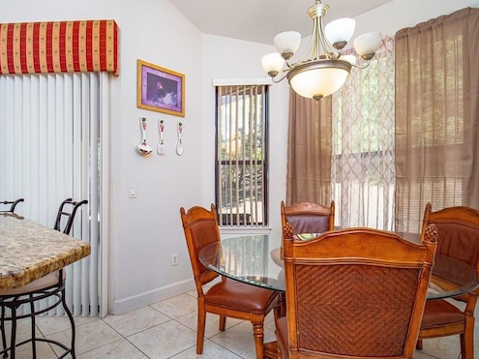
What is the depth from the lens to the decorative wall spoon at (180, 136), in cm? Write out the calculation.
Opposite edges: (179, 122), (179, 155)
Real span parallel to the image plane ≈ 35.3 cm
Span in pixels = 155 - 122 = 33 px
Focal length ≈ 280 px
Distance = focal length · real span / span in pixels = 280 · 35.3 / 33 = 299.5 cm
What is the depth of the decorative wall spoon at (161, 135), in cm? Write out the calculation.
Opposite edges: (160, 119), (160, 155)
Real span parallel to the image plane ≈ 35.1 cm
Span in pixels = 155 - 119 = 36 px
Distance = focal length · real span / span in pixels = 280 · 35.1 / 36 = 273.0 cm
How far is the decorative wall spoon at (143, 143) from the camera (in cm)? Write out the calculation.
Opposite edges: (141, 117), (148, 155)
Real span parallel to the image plane ≈ 36.2 cm
Span in pixels = √((148 - 141)² + (155 - 117)²) = 39 px
Distance = focal length · real span / span in pixels = 280 · 36.2 / 39 = 259.9 cm
